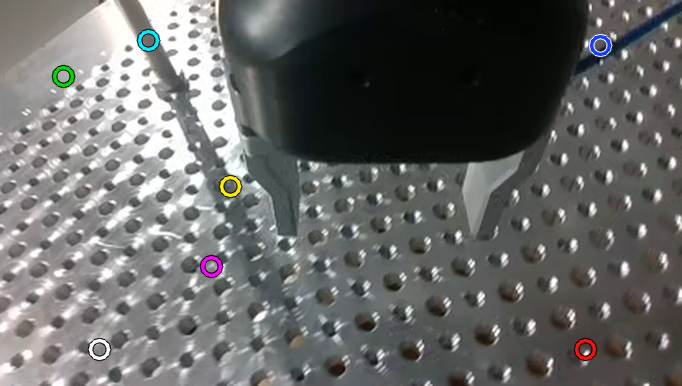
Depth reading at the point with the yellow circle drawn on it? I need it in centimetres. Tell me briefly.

24.4 centimetres.

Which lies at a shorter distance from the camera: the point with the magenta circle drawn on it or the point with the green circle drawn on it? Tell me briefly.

The point with the magenta circle drawn on it.

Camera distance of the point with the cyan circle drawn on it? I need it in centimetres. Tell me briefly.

Looks like 26.8 centimetres.

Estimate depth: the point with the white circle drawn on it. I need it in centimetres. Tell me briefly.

Maybe 20.1 centimetres.

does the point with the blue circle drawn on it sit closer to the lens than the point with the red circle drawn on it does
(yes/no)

No.

